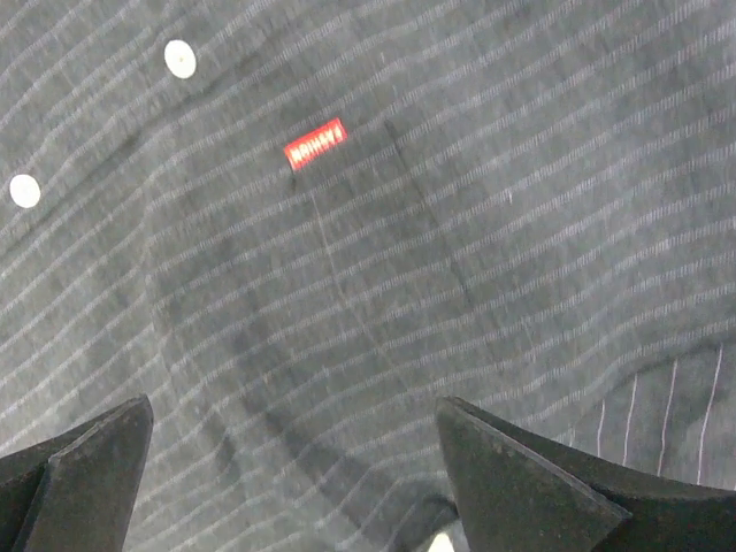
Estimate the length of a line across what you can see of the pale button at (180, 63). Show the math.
True size ≈ 1.4 cm
Opposite edges: (180, 40), (180, 77)
Size in pixels = 77 - 40 = 37 px
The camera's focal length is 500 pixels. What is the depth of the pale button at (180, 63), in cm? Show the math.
Distance = focal length * true size / size in pixels = 500 * 1.4 / 37 = 18.9 cm
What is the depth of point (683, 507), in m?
0.05
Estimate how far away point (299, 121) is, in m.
0.19
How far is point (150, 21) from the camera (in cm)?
18.9
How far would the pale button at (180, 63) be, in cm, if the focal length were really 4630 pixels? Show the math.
Distance = focal length * true size / size in pixels = 4630 * 1.4 / 37 = 175.2 cm
